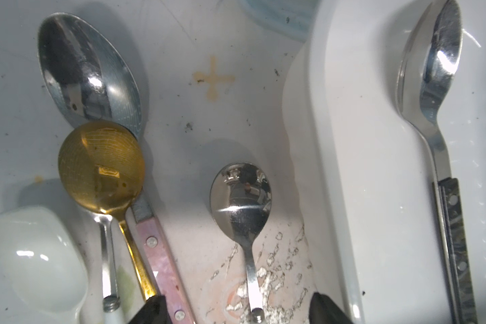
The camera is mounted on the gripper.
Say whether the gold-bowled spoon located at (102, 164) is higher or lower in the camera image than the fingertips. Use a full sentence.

The gold-bowled spoon located at (102, 164) is higher in the camera image.

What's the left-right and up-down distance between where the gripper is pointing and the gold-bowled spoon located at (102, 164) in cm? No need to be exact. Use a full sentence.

Pointing the fingers straight at the gold-bowled spoon located at (102, 164) calls for a shift of 7 cm left and 4 cm up.

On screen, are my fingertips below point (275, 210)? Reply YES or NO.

YES.

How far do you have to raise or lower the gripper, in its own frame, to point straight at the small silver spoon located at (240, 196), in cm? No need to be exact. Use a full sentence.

The up/down offset of the small silver spoon located at (240, 196) from the tool axis, in gripper coordinates, is 2 cm up.

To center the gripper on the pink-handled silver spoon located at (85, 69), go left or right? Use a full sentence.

To reach the pink-handled silver spoon located at (85, 69), the hand has to go left.

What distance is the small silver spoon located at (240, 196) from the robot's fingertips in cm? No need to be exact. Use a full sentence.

Measured from the fingertips, the small silver spoon located at (240, 196) is 4 cm away.

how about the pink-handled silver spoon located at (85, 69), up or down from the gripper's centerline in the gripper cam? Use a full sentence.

To point straight at the pink-handled silver spoon located at (85, 69), the robot's hand shifts in its camera picture up.

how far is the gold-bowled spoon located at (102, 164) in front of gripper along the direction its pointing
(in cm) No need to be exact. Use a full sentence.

For the fingertips to be even with the gold-bowled spoon located at (102, 164), the arm must advance 4 cm.

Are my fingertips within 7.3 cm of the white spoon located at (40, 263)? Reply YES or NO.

NO

